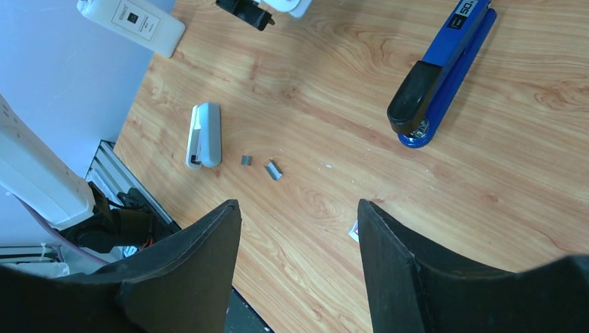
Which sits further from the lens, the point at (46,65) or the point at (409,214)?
The point at (46,65)
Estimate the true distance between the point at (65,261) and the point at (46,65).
0.444m
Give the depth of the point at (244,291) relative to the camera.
0.435m
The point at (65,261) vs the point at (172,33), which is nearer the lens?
The point at (172,33)
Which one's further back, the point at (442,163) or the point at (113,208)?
The point at (113,208)
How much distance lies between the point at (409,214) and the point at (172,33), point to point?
0.553m
